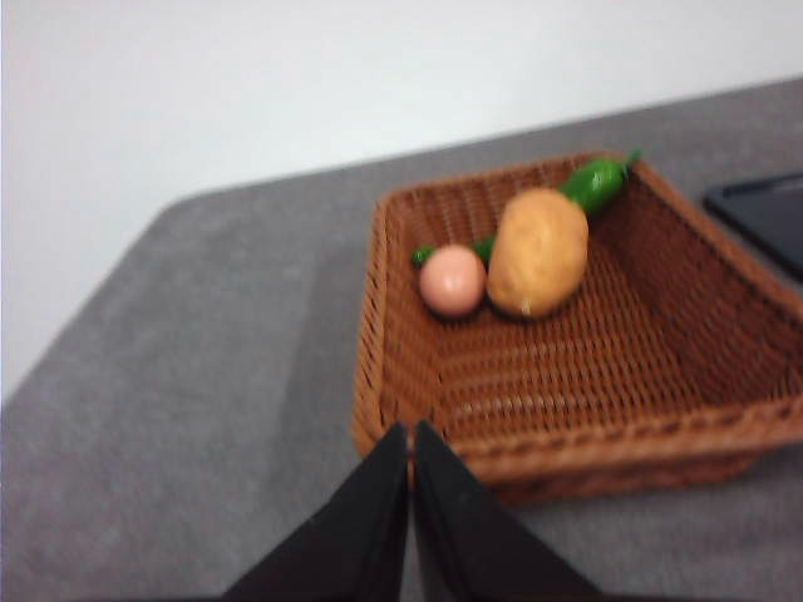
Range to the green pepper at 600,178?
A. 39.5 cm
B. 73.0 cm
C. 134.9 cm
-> A. 39.5 cm
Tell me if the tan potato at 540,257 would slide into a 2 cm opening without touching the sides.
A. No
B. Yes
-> A. No
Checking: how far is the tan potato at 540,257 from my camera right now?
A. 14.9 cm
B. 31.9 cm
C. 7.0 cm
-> B. 31.9 cm
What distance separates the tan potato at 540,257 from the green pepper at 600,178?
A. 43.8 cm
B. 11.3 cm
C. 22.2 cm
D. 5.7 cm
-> B. 11.3 cm
